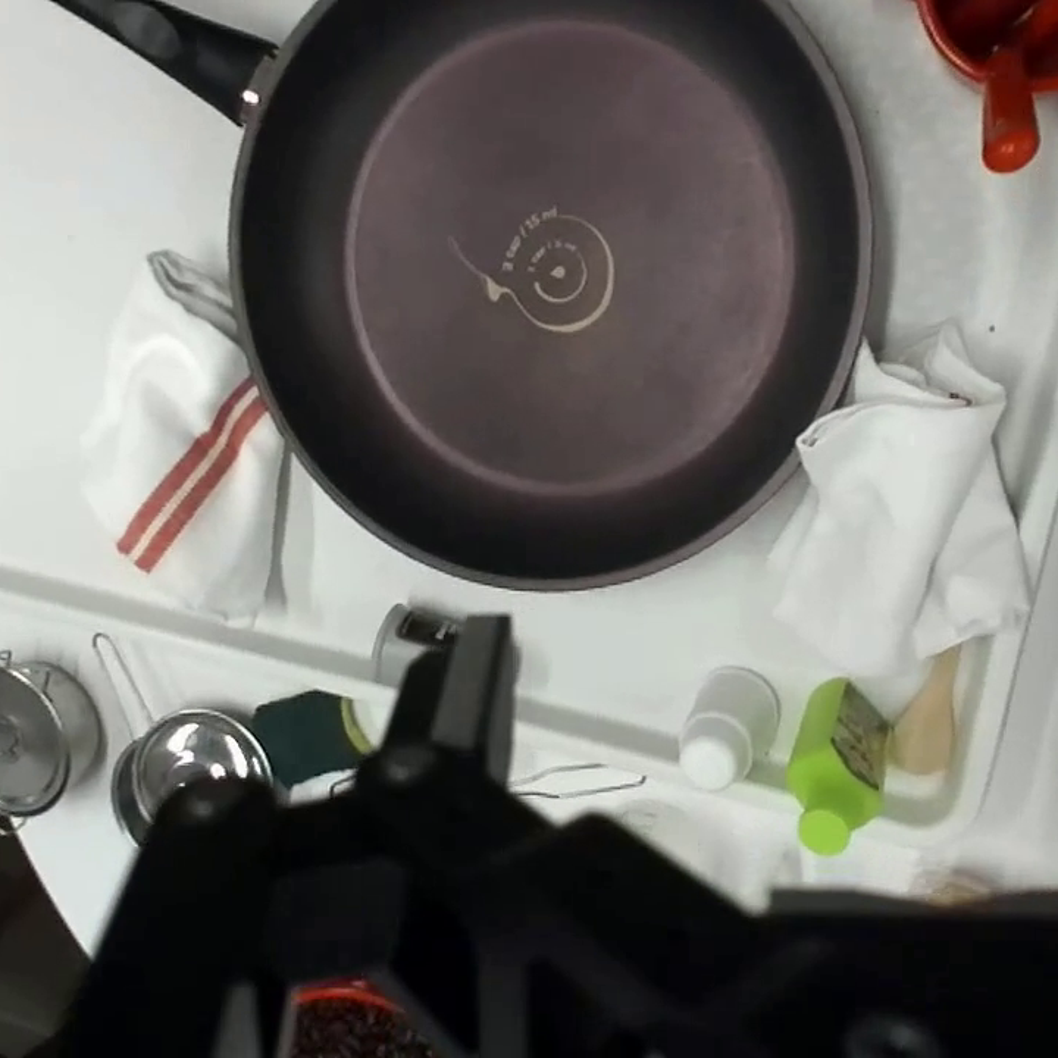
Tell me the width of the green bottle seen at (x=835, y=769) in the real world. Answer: The green bottle seen at (x=835, y=769): about 0.047 m.
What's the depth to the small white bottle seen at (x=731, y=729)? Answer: Close to 0.524 m.
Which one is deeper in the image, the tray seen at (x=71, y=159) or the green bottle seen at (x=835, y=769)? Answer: The farther one is the tray.
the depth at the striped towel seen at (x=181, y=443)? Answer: I'd estimate 0.583 m.
